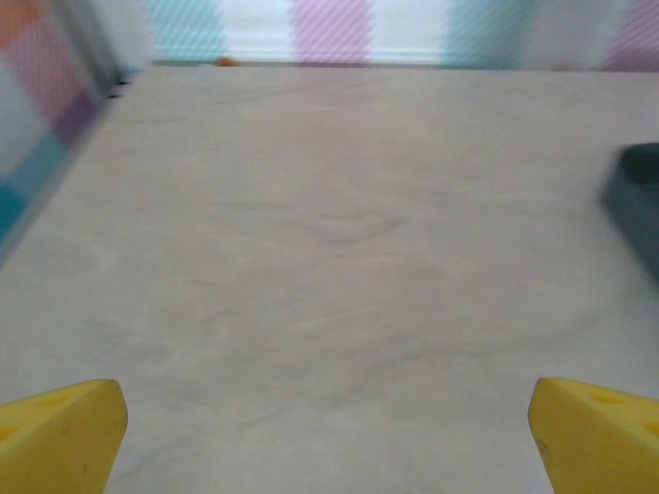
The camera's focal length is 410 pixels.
Is pixel (x=221, y=186) farther from the camera than pixel (x=499, y=430)?
Answer:
yes
how far away is pixel (x=33, y=98) from the camera in this shot
Use centimetres.
Answer:
44.0 cm
What's the distance from my viewpoint to pixel (x=312, y=32)? Use centimetres.
Answer:
47.1 cm
Is pixel (x=16, y=94) out past 20 cm from the camera?
Answer:
yes
What's the z-distance of pixel (x=469, y=382) from the camera? Use centimetres.
Answer:
25.6 cm
Guess how far pixel (x=637, y=271) is from the lens. Use centimetres.
Answer:
29.7 cm
what's the real distance pixel (x=469, y=382) to pixel (x=33, y=98)
Use centimetres.
Answer:
51.6 cm
